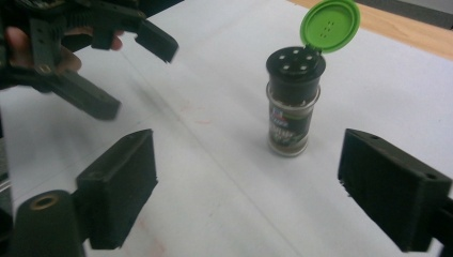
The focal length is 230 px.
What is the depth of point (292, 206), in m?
0.207
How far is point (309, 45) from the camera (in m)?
0.167
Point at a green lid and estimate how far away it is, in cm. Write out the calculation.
Position in the image: (330, 23)
Opposite edges: (301, 26), (358, 26)
Apparent size = 358 - 301 = 57 px
Actual size ≈ 3.9 cm
Distance from the camera = focal length · actual size / apparent size = 230 · 3.9 / 57 = 15.7 cm
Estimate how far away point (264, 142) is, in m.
0.251
